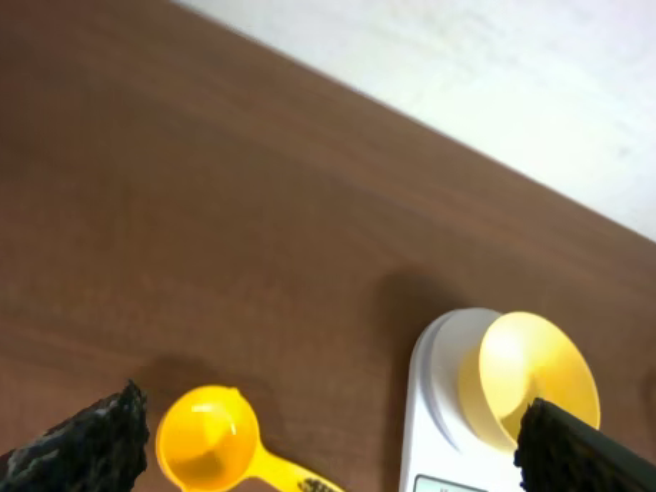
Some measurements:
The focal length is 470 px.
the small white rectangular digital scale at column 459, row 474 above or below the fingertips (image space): Below
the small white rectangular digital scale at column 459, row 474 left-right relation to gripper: Right
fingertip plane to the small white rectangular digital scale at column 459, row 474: 7.2 inches
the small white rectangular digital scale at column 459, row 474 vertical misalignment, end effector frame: Down: 9.6 inches
